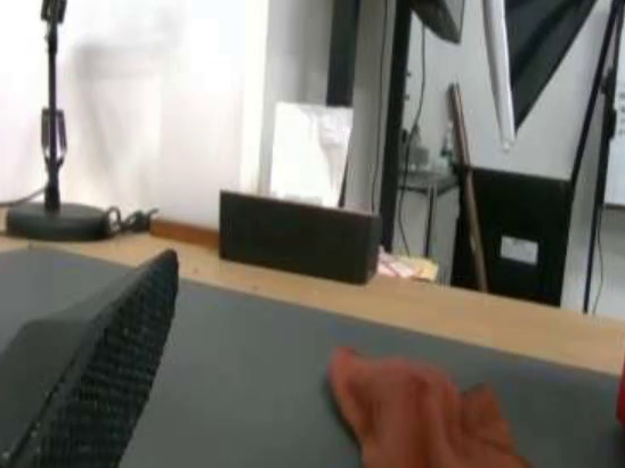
Given 400 mm, is the desk lamp at column 53, row 63 nearer the camera than that?
[A] No [B] Yes
=> A
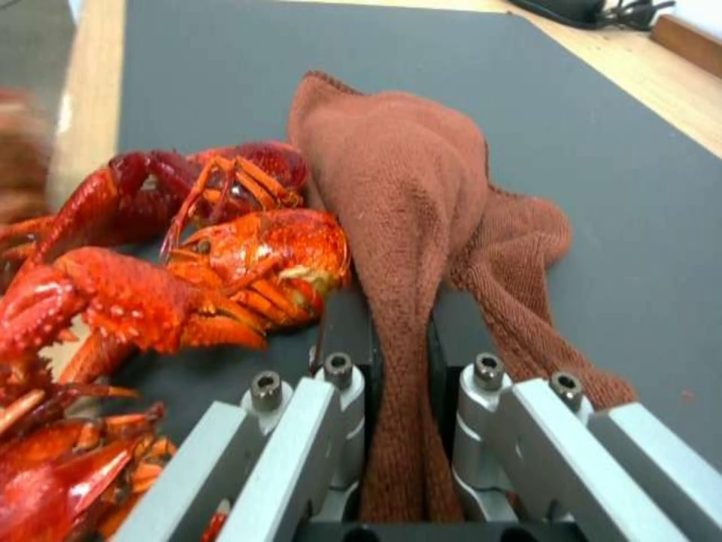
Given 200 mm, is the rust-red towel at column 411, row 218 nearer the camera than that?
[A] Yes [B] No
=> A
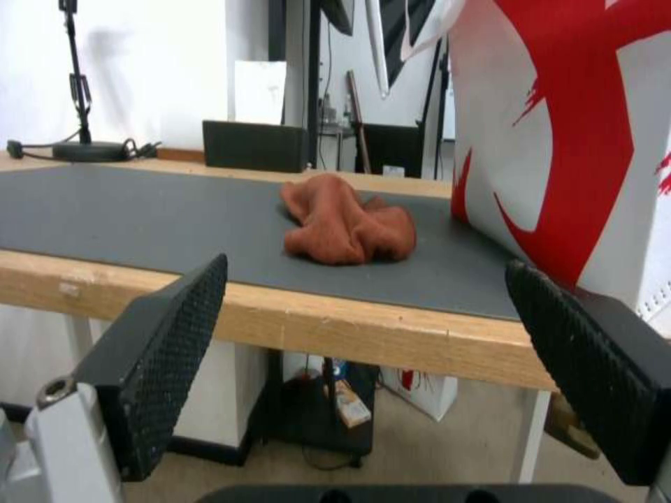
Given 700 mm, is the rust-red towel at column 346, row 223 nearer the camera than that?
[A] Yes [B] No
=> A
